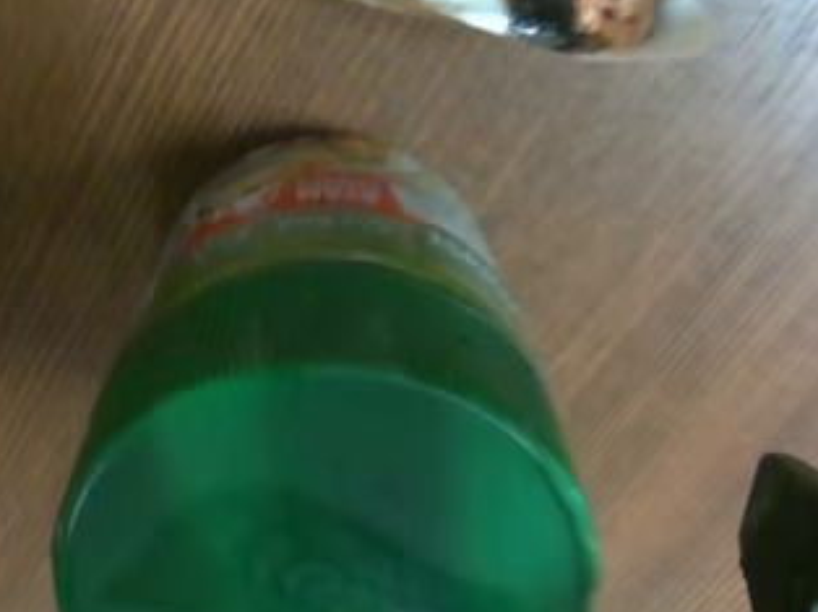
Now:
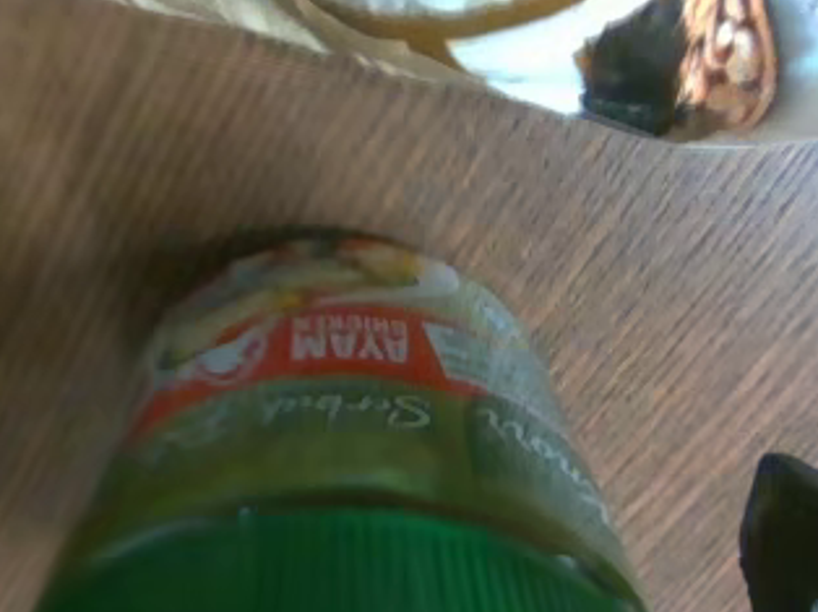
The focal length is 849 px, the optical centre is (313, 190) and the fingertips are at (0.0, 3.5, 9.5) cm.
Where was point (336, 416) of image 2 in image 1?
[328, 227]
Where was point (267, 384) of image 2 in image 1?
[278, 213]
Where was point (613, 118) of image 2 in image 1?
[531, 39]
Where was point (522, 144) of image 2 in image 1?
[470, 67]
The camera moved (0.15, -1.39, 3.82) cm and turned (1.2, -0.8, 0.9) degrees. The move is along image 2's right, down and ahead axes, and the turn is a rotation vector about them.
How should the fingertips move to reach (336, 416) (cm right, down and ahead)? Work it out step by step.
Match in image 1: (328, 227)
Lens distortion: small
Without the rotation = (328, 227) rotated by (-1.2, 0.8, -0.9) degrees = (341, 245)
Shift in y = 245 - 416 = -171 px
Pixels from centre = 245 - 190 = 55 px
Depth = (focal length * move down - pixels from centre * move ahead) / shift = (849 * (-1.39) - 55 * 3.82) / (-171) = (-1180.11 - 210.1) / (-171) = -1390.21 / (-171) = 8.1 cm
Right of the camera = (x - centre x) * depth / focal length = (336 - 313) * 8.1 / 849 = 0.2 cm
Down from the camera = (y - centre y) * depth / focal length = (416 - 190) * 8.1 / 849 = 2.2 cm
From the fingertips = (right, down, depth) - fingertips = (0.2, 2.2, 8.1) - (0.0, 3.5, 9.5) = (0.2, -1.3, -1.4) cm
Is that point where the fingertips would close? maybe
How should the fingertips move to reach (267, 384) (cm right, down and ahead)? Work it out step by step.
Match in image 1: (278, 213)
Lens distortion: small
Without the rotation = (278, 213) rotated by (-1.2, 0.8, -0.9) degrees = (290, 231)
Shift in y = 231 - 384 = -153 px
Pixels from centre = 231 - 190 = 41 px
Depth = (focal length * move down - pixels from centre * move ahead) / shift = (849 * (-1.39) - 41 * 3.82) / (-153) = (-1180.11 - 156.62) / (-153) = -1336.73 / (-153) = 8.7 cm
Right of the camera = (x - centre x) * depth / focal length = (267 - 313) * 8.7 / 849 = -0.5 cm
Down from the camera = (y - centre y) * depth / focal length = (384 - 190) * 8.7 / 849 = 2.0 cm
From the fingertips = (right, down, depth) - fingertips = (-0.5, 2.0, 8.7) - (0.0, 3.5, 9.5) = (-0.5, -1.5, -0.8) cm
Is that point where the fingertips would close? maybe
